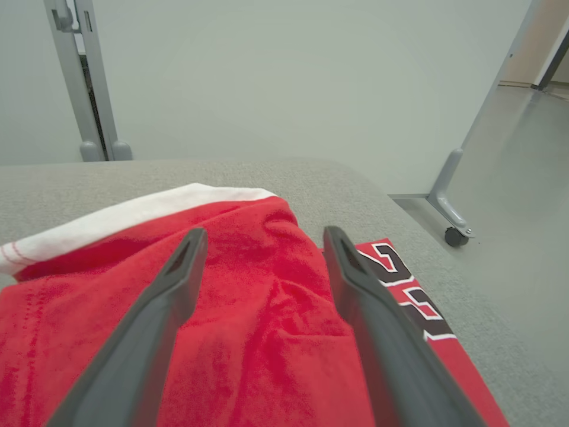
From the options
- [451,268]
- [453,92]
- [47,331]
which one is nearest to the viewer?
[47,331]

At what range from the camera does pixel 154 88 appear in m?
0.621

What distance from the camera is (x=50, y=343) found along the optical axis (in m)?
0.113

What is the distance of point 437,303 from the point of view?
0.242m

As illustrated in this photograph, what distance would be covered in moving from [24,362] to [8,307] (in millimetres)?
29

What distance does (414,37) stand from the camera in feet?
2.367

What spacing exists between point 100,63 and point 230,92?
28.1cm

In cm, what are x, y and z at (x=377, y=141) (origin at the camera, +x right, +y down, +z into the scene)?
(26.7, -20.9, 88.1)

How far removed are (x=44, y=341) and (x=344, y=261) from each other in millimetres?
128

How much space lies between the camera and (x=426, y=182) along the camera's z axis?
1.059 m

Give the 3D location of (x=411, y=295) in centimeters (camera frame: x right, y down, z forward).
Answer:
(9.2, 6.0, 22.3)

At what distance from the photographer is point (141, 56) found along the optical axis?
578 millimetres

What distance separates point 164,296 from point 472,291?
0.267 m

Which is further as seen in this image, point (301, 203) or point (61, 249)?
point (301, 203)

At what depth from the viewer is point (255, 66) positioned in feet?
2.169

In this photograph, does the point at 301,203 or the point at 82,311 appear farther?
the point at 301,203

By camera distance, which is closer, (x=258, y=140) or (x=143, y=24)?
(x=143, y=24)

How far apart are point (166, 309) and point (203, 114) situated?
69.1 centimetres

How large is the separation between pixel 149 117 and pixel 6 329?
2.095 ft

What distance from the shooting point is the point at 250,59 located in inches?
25.45

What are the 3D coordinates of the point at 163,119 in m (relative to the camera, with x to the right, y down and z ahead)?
(-0.288, -0.223, 0.667)

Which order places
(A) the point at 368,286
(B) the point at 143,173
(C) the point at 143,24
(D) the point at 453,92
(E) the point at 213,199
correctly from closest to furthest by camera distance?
(A) the point at 368,286
(E) the point at 213,199
(B) the point at 143,173
(C) the point at 143,24
(D) the point at 453,92

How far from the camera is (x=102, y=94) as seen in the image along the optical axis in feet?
1.954
